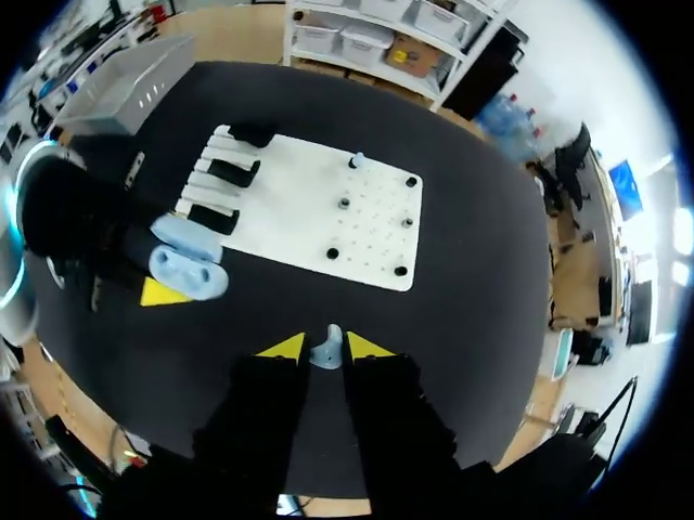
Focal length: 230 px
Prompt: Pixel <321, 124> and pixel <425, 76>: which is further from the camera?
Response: Pixel <425, 76>.

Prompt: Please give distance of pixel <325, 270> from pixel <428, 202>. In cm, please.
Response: 16.9 cm.

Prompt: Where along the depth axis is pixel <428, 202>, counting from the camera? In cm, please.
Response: 28.8 cm.

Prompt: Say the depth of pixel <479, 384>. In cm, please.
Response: 24.8 cm.

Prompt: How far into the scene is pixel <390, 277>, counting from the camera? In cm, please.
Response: 25.4 cm.

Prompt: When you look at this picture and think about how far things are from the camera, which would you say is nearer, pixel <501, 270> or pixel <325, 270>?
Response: Pixel <325, 270>.

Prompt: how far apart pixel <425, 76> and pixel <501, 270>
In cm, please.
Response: 164.7 cm.

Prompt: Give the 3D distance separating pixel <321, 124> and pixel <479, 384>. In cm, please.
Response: 44.8 cm.

